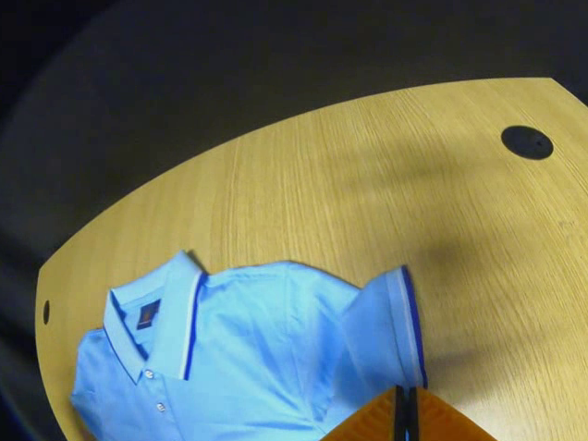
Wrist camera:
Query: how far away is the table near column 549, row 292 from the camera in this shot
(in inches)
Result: roughly 5.3 in
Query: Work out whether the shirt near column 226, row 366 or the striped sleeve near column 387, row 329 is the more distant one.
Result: the shirt
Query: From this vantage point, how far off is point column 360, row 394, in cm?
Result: roughly 14.8 cm
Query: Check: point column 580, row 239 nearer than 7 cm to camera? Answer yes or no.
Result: no
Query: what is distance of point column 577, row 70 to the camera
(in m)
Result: roughly 0.200 m
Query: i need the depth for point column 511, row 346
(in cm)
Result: roughly 12.8 cm
